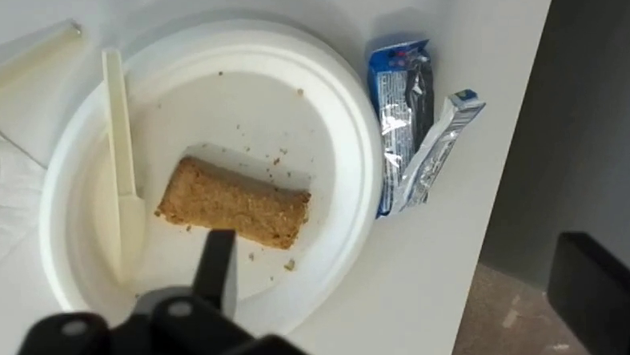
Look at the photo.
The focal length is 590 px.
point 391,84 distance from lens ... 38 cm
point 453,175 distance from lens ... 47 cm
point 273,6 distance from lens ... 34 cm
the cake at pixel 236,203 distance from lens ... 35 cm
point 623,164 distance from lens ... 64 cm
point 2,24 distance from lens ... 27 cm
